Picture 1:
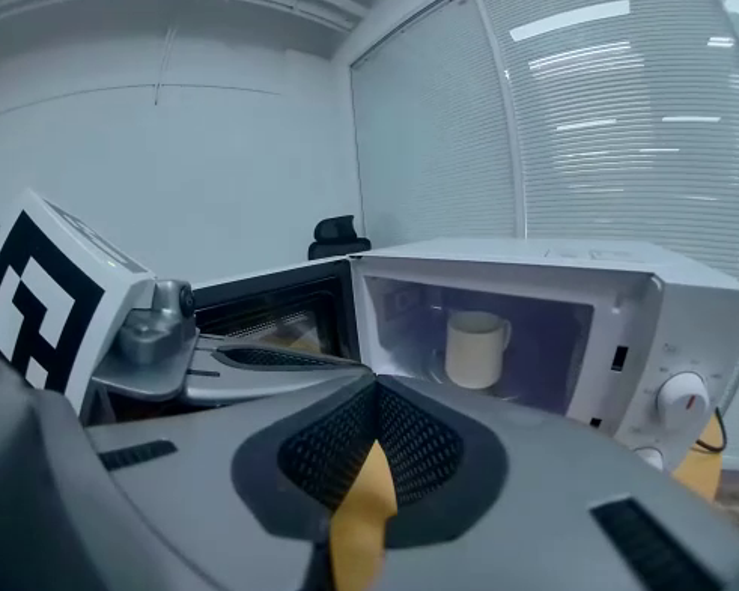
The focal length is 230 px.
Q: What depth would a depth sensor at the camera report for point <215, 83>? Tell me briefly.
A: Judging by eye, point <215, 83> is 1006mm from the camera.
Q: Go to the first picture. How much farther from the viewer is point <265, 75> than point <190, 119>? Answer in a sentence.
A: The distance from the camera to point <265, 75> exceeds that to point <190, 119> by 186mm.
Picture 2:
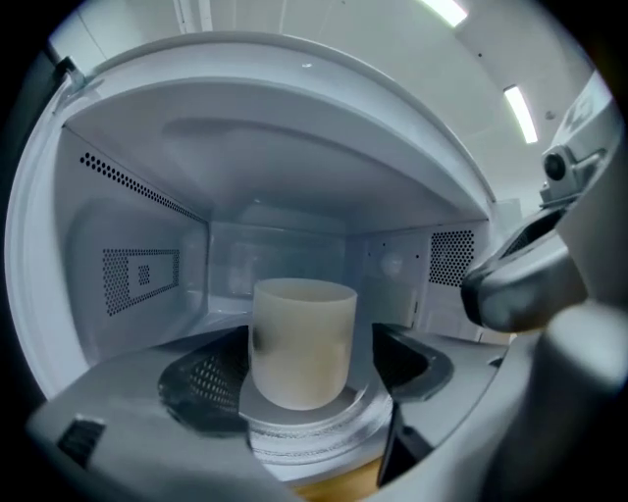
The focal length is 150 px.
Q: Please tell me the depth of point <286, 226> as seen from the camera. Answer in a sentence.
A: From where the picture was taken, point <286, 226> is about 268mm away.
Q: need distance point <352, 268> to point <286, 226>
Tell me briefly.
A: Measured in 3D, the distance from point <352, 268> to point <286, 226> is 155mm.
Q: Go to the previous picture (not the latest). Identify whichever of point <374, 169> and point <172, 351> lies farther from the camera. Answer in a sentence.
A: Measured from the camera, the farther of point <374, 169> and point <172, 351> is point <374, 169>.
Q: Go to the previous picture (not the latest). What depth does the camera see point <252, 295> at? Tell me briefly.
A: Point <252, 295> appears at a camera distance of 245mm.
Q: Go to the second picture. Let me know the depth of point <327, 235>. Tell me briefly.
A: The range from the camera to point <327, 235> is 308mm.
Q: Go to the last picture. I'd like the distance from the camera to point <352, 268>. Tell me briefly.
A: The distance from the camera to point <352, 268> is 295mm.
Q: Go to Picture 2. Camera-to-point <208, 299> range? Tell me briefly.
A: From the lens, point <208, 299> is about 246mm away.
